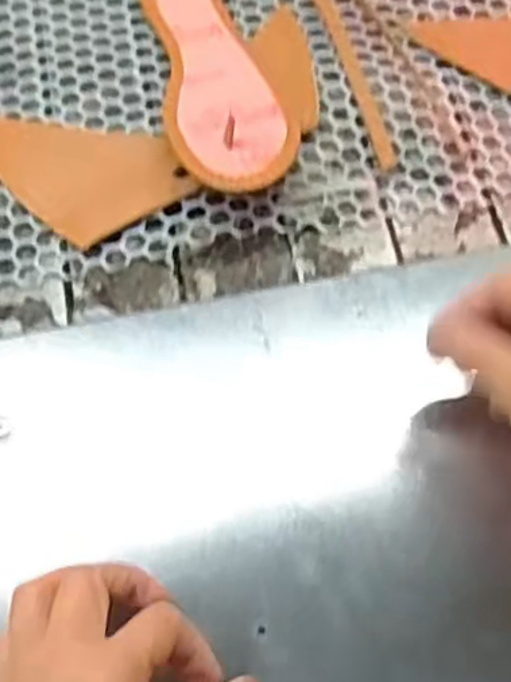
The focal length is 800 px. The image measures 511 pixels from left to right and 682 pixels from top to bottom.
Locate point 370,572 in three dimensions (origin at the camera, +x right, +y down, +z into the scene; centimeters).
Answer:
(5.3, 10.8, 36.1)

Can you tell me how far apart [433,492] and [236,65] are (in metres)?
0.305

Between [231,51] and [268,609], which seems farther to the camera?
[231,51]

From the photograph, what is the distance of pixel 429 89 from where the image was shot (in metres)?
0.539

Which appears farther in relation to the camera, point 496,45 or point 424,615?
point 496,45

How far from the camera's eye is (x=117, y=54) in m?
0.561

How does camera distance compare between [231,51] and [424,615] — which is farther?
[231,51]

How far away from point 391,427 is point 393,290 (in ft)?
0.270

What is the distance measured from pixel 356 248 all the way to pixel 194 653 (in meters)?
0.263

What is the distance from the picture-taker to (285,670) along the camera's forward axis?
340mm

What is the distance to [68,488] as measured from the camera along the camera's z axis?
0.386 m

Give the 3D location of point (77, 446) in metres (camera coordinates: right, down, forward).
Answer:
(-0.089, 0.054, 0.399)

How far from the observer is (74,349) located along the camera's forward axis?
0.423 m

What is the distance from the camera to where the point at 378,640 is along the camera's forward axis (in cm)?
34.9

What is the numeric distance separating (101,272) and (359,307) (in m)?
0.156

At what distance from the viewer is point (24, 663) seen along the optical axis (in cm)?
30.5

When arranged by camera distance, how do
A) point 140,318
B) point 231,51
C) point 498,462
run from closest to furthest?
point 498,462 → point 140,318 → point 231,51

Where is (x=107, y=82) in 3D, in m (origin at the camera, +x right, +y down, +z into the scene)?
(-0.098, -0.169, 0.550)

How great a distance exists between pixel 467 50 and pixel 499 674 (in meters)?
0.407

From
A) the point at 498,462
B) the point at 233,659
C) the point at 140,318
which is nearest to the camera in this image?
the point at 233,659

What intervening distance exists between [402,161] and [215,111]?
0.397 ft

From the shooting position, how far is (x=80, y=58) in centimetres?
56.0

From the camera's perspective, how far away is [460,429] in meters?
0.388
